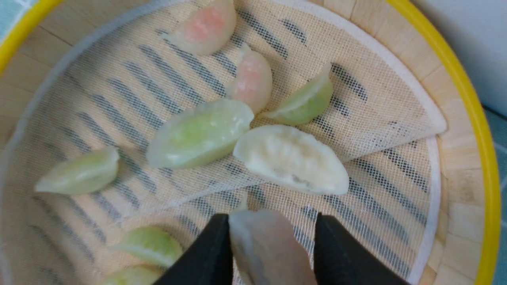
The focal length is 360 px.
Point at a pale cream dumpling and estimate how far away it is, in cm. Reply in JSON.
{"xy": [250, 87], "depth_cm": 18.6}
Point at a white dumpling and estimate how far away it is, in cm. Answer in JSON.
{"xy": [280, 152], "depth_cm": 19.1}
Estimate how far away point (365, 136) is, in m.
0.20
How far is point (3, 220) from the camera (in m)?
0.21
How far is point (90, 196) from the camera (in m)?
0.21
